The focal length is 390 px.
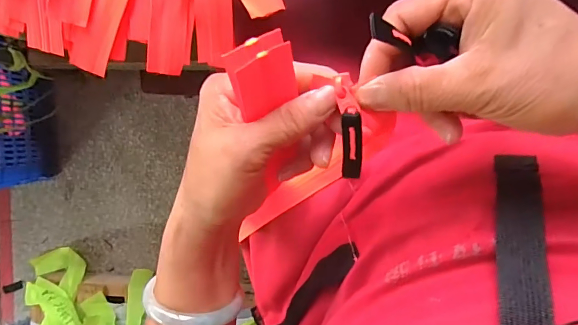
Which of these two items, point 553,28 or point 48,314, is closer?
point 553,28

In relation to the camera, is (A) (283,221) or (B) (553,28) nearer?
(B) (553,28)

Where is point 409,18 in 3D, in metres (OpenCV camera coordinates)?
(0.060, -0.072, 0.194)

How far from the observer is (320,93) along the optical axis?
8.33 inches

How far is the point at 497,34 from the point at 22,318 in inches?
56.82

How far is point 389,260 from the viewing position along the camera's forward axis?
26.0 centimetres

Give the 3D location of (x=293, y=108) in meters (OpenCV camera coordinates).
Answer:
(0.002, -0.029, 0.210)

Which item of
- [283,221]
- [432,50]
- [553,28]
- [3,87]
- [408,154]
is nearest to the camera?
[553,28]

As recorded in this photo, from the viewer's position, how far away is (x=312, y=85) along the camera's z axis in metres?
0.22

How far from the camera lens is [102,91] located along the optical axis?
44.22 inches

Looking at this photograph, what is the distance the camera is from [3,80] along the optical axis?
0.99 m

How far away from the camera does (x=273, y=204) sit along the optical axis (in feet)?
1.20

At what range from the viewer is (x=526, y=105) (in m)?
0.17

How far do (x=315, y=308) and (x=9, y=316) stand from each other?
133.1cm

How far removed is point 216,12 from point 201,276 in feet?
0.74

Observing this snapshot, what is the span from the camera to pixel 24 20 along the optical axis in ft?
1.13

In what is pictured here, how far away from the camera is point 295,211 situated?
1.141 ft

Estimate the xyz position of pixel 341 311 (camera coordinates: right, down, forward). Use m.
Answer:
(0.037, 0.105, 0.273)

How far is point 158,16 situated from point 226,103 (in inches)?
6.55

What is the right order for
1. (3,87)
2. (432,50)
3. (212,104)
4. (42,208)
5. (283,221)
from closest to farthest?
(432,50)
(212,104)
(283,221)
(3,87)
(42,208)

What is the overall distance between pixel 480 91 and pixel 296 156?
0.364 feet

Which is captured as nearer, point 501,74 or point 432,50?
point 501,74

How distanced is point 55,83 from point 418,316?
1.20 meters
